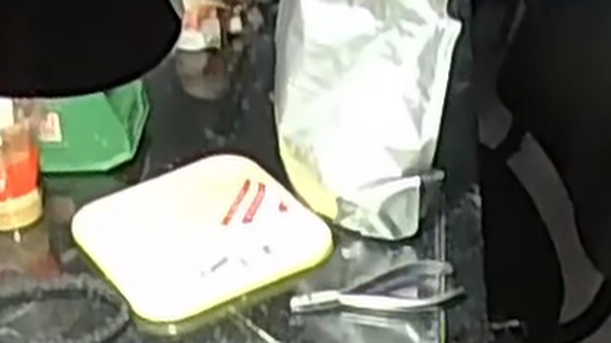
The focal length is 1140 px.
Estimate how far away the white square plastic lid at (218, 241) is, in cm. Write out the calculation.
Edges: (105, 278), (295, 196)
Real size ≈ 17.1 cm
Apparent size = √((295 − 105)² + (278 − 196)²) = 207 px
Distance = focal length × real size / apparent size = 1140 × 17.1 / 207 = 94.2 cm
